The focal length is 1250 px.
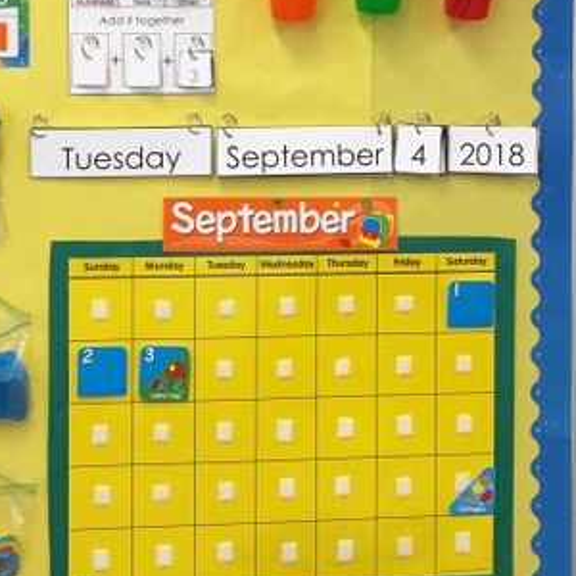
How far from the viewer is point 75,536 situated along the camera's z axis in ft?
4.83

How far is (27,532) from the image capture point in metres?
1.46

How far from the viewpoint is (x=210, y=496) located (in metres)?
1.49

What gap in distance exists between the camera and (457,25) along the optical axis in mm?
1453

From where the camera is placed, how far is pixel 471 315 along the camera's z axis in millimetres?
1512

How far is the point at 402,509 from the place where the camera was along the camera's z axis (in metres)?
1.54

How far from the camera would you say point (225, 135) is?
1.43 meters

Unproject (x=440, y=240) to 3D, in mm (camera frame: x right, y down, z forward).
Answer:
(179, -57, 1493)

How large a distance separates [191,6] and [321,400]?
48 centimetres

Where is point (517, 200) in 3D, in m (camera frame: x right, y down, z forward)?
(0.27, -0.11, 1.50)

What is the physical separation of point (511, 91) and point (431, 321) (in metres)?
0.29

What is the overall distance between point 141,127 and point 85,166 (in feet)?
0.25

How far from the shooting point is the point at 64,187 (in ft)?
4.62

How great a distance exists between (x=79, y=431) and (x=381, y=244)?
0.41m

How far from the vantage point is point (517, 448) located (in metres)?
1.55

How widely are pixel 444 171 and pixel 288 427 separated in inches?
13.8

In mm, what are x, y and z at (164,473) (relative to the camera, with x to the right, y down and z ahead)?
(-145, 213, 1480)

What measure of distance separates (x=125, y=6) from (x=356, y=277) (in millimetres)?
414
